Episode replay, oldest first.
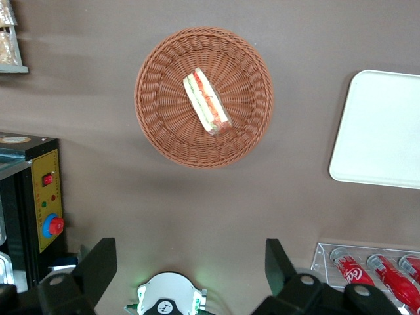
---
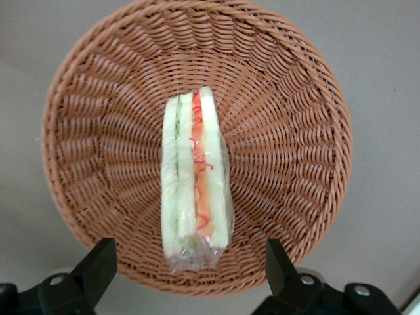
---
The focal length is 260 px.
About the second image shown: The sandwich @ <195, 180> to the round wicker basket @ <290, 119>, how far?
approx. 136 millimetres
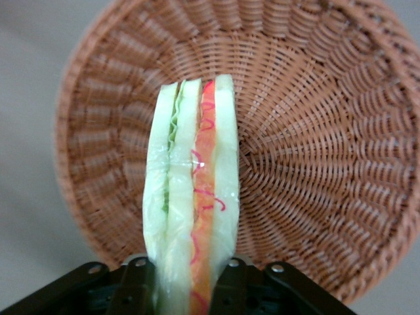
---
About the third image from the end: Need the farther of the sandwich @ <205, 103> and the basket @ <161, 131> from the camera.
the basket
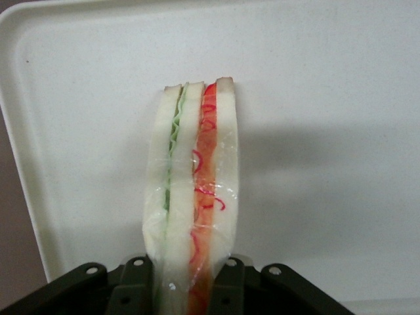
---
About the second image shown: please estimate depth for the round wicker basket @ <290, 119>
approx. 267 millimetres
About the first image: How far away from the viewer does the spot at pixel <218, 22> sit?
approx. 541 millimetres
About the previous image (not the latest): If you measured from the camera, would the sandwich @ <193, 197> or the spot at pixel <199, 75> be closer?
the sandwich @ <193, 197>
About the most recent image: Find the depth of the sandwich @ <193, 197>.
approx. 121 millimetres
